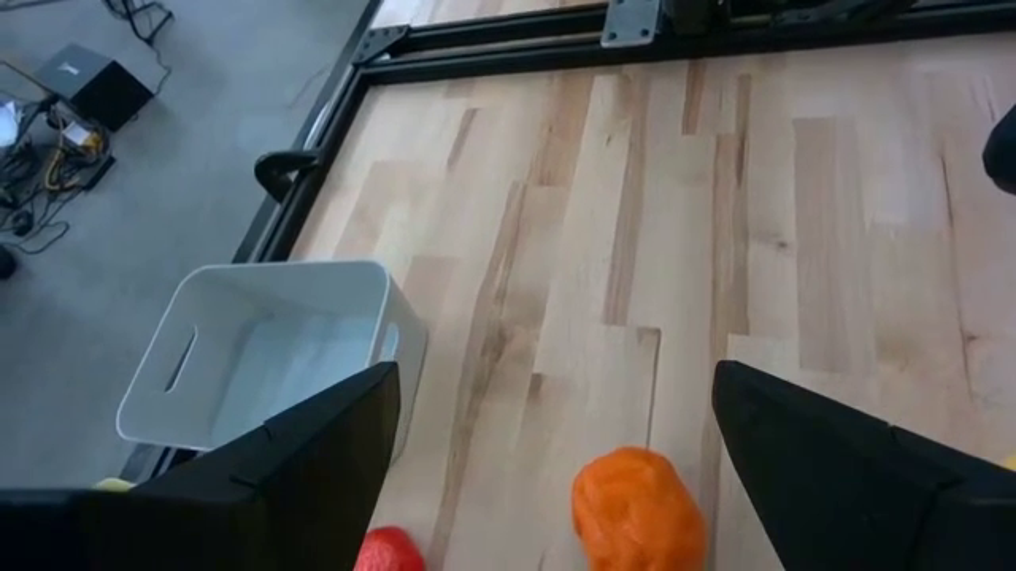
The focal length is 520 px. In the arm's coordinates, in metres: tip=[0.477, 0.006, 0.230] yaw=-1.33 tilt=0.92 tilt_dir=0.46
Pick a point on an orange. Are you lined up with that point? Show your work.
Orange: at (638, 506)
Where the gripper would land if it went straight down: (632, 504)
Gap right in the picture ~ 0.003 m
Gap up in the picture ~ -0.001 m
Picture right, in the arm's axes = (cos(yaw), sin(yaw)) = (cos(-1.33), sin(-1.33)) = (0.238, -0.971)
Picture up, in the arm's axes = (-sin(yaw), cos(yaw)) = (0.971, 0.238)
Move = gap right * picture right + gap up * picture up = 0.003 * (0.238, -0.971) + (-0.001) * (0.971, 0.238) = (0.000, -0.003) m
New position = tip + move = (0.477, 0.006) + (0.000, -0.003) = (0.477, 0.003) m
Distance to move = sqrt(0.000**2 + (-0.003)**2) = 0.003 m
Lined up (within 0.02 m)? 0.003 < 0.02, so yes
